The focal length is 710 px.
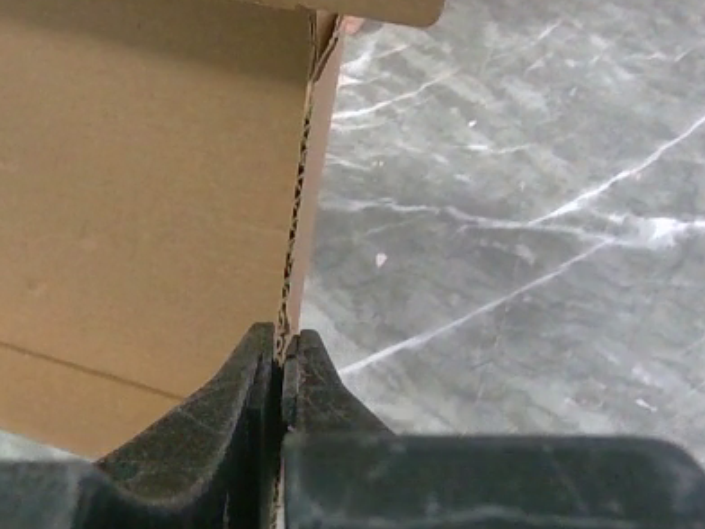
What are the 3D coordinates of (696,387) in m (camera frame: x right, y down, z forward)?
(0.118, 0.042, 0.249)

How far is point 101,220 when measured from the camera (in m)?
0.18

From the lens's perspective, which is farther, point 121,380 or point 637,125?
point 637,125

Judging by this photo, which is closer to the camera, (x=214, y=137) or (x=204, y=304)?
(x=214, y=137)

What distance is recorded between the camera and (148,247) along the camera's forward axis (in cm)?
18.6

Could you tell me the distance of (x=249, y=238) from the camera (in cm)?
17.8

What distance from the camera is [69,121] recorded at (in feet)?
0.56

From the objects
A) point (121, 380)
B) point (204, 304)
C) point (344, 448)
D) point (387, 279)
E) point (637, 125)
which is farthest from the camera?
point (637, 125)

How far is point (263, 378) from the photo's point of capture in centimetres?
11.2

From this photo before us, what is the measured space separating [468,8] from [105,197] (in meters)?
0.21

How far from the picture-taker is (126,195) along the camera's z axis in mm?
179

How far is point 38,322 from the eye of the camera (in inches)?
8.30

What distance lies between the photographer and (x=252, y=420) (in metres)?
0.10

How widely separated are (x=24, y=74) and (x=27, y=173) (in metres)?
0.03

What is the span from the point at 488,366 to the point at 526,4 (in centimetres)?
17.7

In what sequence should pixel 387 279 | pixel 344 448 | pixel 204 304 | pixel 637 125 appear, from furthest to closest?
pixel 637 125 > pixel 387 279 > pixel 204 304 > pixel 344 448

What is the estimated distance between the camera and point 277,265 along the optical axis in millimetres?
181

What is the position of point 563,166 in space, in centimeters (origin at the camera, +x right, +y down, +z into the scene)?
(8.4, -3.9, 28.8)

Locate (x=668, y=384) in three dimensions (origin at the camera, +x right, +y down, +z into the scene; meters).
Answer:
(0.108, 0.041, 0.249)

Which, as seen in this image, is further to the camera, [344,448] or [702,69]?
[702,69]

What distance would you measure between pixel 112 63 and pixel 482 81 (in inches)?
7.36

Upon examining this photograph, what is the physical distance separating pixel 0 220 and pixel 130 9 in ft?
0.26

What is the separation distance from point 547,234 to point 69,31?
18.6 centimetres
